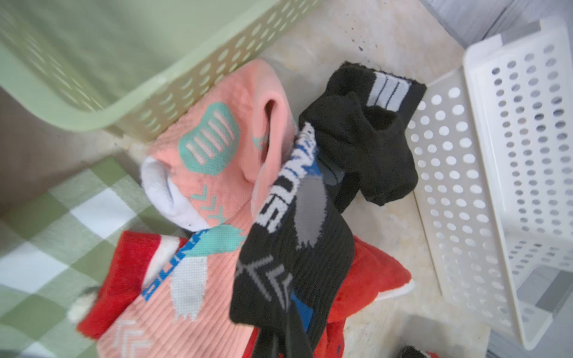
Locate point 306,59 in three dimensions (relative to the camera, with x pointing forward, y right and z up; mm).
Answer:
(204, 24, 124)

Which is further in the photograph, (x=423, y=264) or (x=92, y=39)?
(x=423, y=264)

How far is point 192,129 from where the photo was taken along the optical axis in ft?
0.453

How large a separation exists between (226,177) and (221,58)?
68 millimetres

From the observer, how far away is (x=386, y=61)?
0.242 m

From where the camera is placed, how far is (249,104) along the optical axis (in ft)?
0.451

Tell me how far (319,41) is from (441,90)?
0.409ft

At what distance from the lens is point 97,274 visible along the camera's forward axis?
13.5cm

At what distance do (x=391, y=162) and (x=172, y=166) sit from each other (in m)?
0.175

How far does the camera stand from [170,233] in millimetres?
153

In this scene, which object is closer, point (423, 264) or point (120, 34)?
point (120, 34)

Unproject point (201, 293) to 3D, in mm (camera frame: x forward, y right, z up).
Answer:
(137, -55, -65)

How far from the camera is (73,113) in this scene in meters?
0.081

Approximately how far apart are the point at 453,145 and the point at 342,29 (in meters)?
0.161

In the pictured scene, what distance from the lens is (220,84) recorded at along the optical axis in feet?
0.456

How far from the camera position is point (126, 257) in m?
0.128

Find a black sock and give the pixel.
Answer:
(309, 248)
